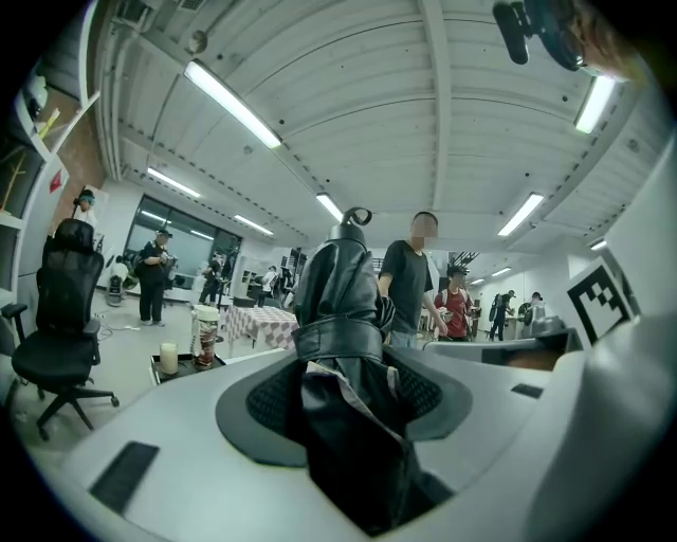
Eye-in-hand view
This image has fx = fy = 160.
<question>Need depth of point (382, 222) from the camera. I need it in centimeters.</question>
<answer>354.8 cm</answer>
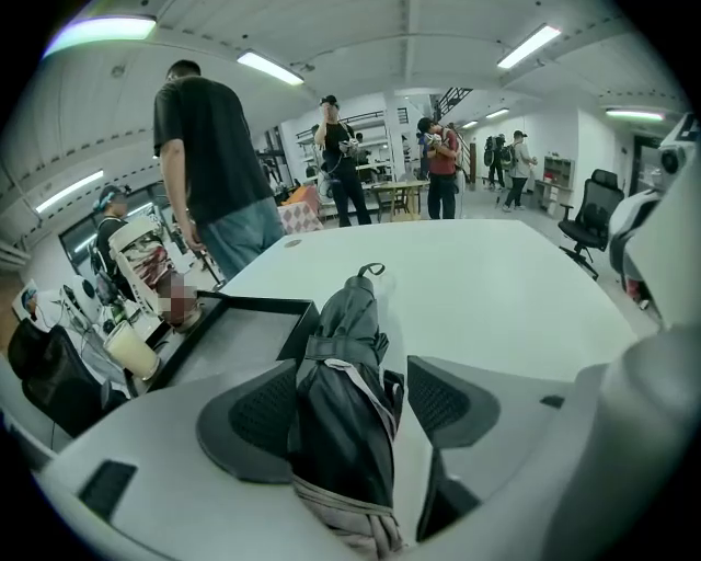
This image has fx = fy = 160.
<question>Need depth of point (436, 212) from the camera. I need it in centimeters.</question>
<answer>213.5 cm</answer>
